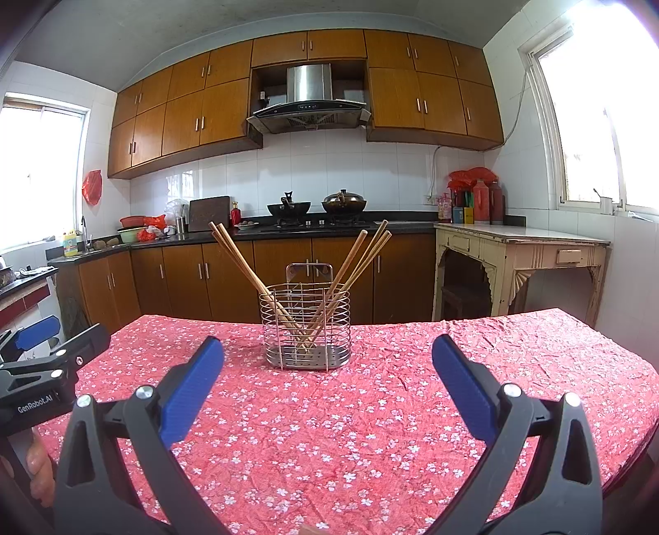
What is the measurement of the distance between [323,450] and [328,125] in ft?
6.692

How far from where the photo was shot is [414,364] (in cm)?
38.3

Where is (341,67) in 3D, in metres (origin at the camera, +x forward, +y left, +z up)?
(1.527, -0.098, 1.580)

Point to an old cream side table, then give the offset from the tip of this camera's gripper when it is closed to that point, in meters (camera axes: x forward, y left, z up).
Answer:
(523, 255), offset (0.561, -0.678, 0.081)

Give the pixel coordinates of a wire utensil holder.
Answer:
[306,325]

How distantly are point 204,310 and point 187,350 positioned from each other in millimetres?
1362

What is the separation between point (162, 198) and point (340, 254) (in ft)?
6.137

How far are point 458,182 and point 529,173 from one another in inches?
24.70

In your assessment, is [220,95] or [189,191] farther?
[189,191]

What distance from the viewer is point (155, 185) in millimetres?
2004

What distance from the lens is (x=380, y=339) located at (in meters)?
0.475

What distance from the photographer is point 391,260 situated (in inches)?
59.58

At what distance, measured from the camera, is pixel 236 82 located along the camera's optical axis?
4.763 ft

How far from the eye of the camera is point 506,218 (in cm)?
160.8

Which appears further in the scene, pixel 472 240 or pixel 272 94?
pixel 272 94

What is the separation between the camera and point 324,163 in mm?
1925

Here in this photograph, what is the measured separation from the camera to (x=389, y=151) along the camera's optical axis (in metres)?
1.881

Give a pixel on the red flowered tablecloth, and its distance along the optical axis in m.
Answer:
(371,424), 0.261 m

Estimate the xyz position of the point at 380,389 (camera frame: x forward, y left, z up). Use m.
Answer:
(0.328, -0.074, -0.172)

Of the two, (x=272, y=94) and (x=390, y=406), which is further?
(x=272, y=94)
